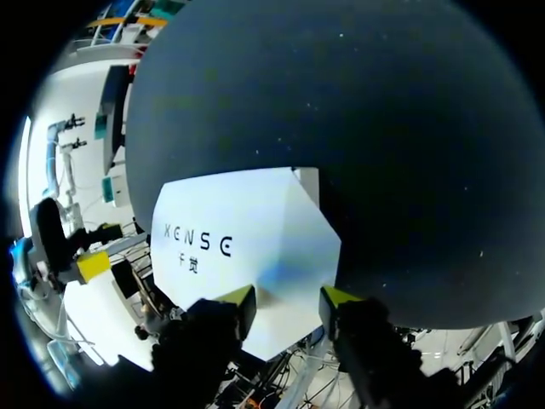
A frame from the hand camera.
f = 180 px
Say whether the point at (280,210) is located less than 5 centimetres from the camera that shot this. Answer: Nope
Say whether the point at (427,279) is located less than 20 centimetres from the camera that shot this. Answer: Yep
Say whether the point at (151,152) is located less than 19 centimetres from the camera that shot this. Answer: Nope
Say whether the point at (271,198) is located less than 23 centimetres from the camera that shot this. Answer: Yep
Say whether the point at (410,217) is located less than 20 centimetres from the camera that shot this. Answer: Yep
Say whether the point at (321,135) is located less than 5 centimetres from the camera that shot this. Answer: Nope
